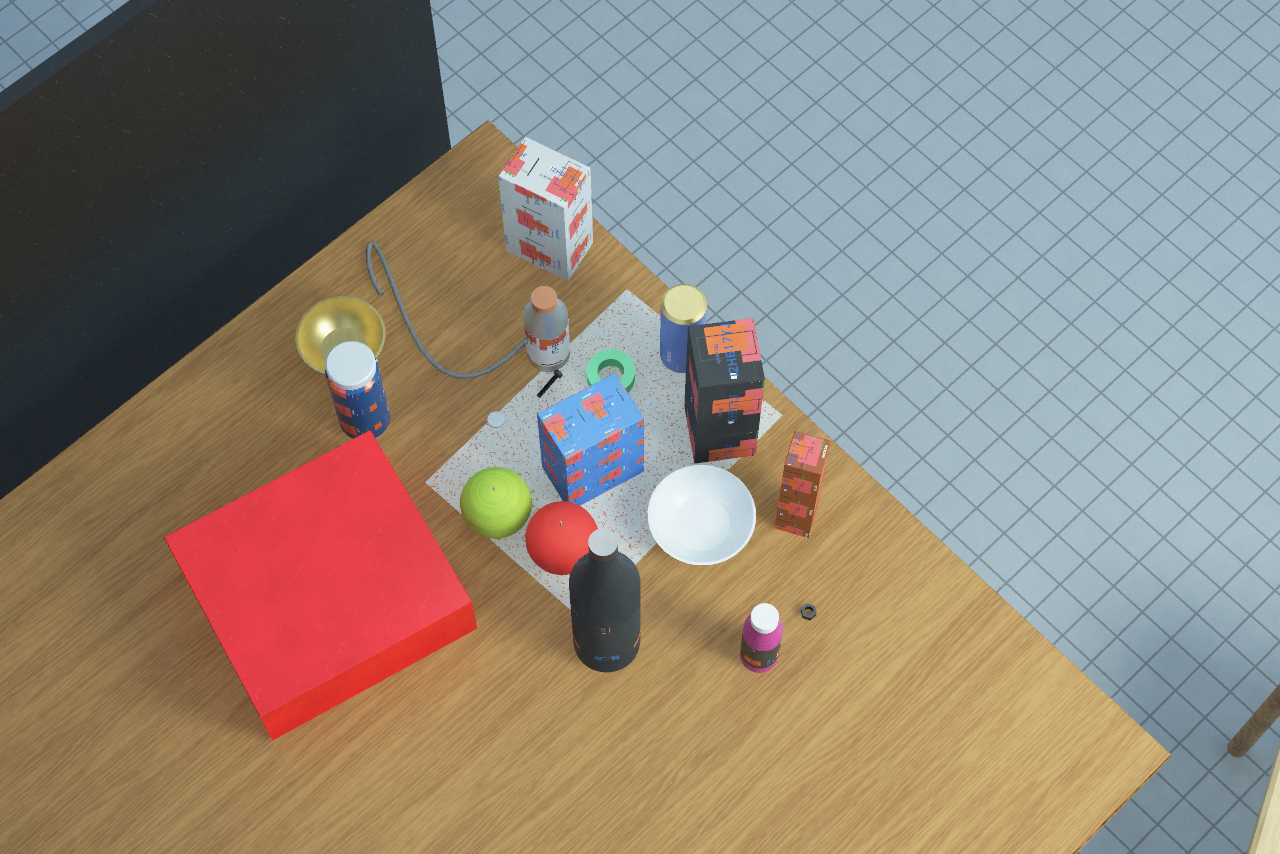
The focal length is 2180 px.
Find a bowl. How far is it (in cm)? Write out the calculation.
Position in the image: (701, 515)
Opposite edges: (648, 515), (755, 515)
Apparent size = 755 − 648 = 107 px
Actual size ≈ 12.3 cm
Depth = focal length × actual size / apparent size = 2180 × 12.3 / 107 = 250.6 cm
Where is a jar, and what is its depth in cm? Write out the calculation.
Position in the image: (357, 389)
Opposite edges: (331, 396), (382, 384)
Apparent size = √((382 − 331)² + (396 − 384)²) = 52 px
Actual size ≈ 5.8 cm
Depth = focal length × actual size / apparent size = 2180 × 5.8 / 52 = 243.2 cm
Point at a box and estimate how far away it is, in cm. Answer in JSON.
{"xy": [801, 483], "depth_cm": 239.2}
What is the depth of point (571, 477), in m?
2.453
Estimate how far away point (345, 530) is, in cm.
243.1
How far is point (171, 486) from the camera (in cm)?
255.0
